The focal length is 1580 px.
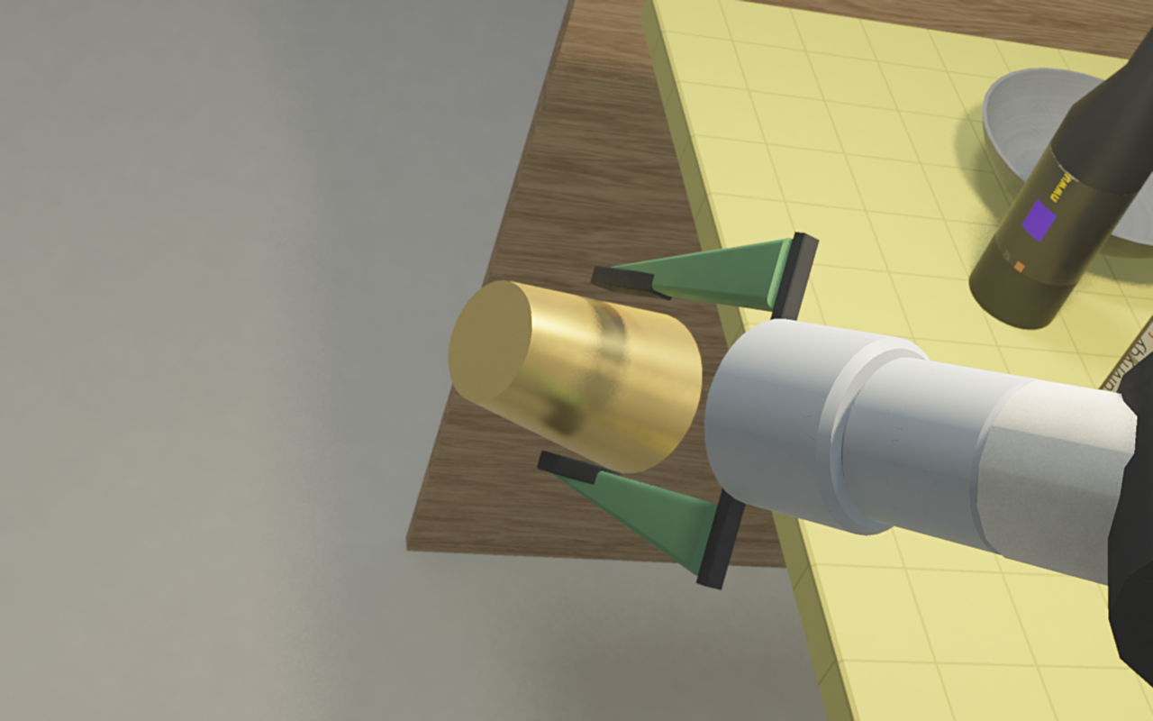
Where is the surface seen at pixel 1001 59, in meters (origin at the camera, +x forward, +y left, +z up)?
(1.228, -0.329, 0.233)

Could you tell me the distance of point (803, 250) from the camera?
580 millimetres

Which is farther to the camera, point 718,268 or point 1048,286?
point 1048,286

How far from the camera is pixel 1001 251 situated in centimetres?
98.6

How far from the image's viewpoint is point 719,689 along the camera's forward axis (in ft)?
6.10

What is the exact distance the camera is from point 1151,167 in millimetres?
917

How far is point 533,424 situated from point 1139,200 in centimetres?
65.9

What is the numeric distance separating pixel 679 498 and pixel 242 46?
6.630 ft

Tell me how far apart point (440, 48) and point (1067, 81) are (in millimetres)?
1582

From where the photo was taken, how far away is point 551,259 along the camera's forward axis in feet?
5.10

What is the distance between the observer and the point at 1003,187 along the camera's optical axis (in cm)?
110.9

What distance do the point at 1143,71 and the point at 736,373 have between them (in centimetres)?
46.0

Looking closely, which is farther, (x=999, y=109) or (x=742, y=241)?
(x=999, y=109)

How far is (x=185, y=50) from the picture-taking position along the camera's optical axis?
2410 mm

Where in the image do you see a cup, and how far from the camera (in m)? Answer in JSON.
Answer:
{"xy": [578, 371], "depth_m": 0.627}

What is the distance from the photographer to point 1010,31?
1.42 meters

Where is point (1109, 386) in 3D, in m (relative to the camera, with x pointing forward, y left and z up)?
(0.865, -0.291, -0.014)

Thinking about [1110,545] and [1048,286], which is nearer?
[1110,545]
